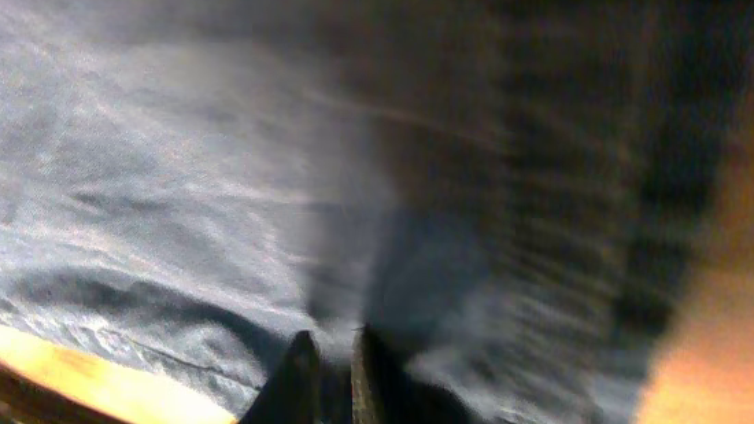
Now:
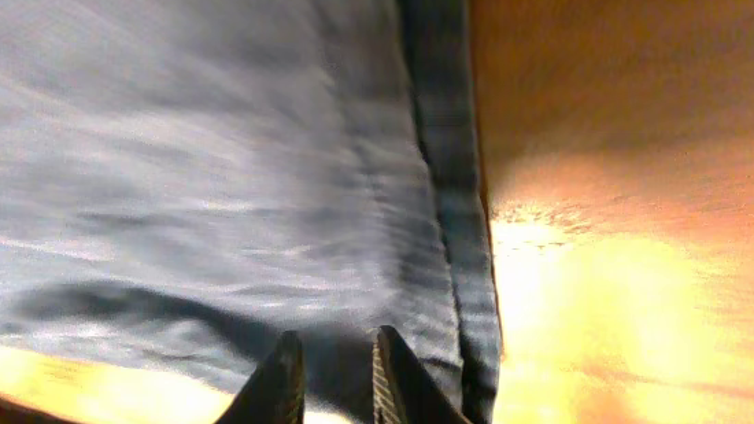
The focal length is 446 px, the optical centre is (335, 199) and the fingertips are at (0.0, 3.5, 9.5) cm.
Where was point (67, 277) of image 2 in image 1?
[64, 262]
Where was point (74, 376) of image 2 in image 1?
[86, 366]
